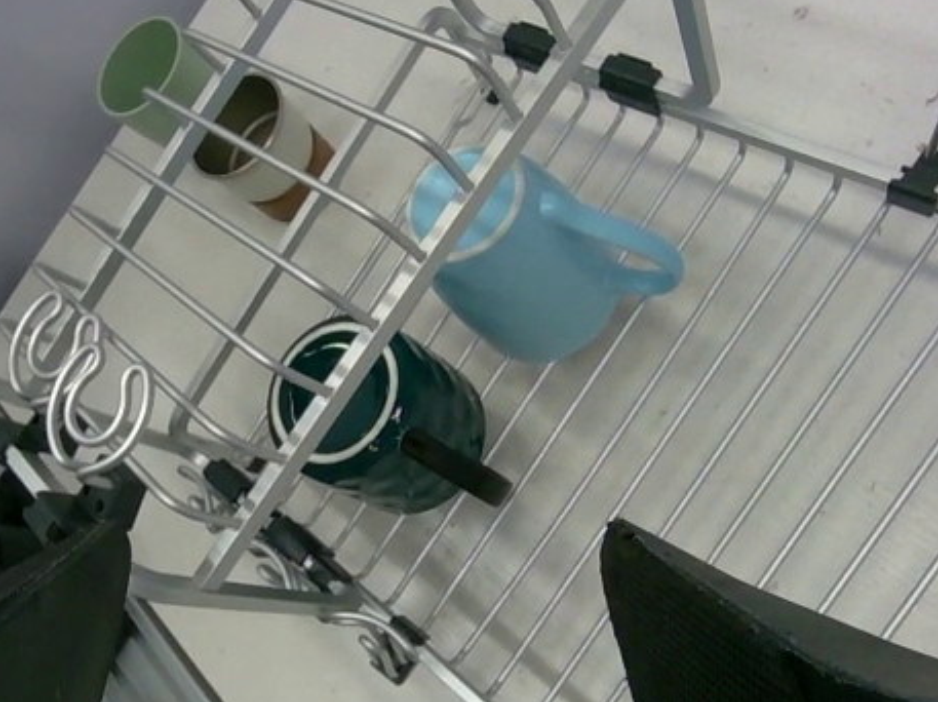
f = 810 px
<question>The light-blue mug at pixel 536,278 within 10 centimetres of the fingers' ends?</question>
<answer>no</answer>
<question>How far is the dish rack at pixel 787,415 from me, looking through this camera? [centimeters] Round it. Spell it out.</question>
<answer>forty centimetres</answer>
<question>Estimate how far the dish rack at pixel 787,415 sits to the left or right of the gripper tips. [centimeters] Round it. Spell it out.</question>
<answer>twenty-one centimetres right</answer>
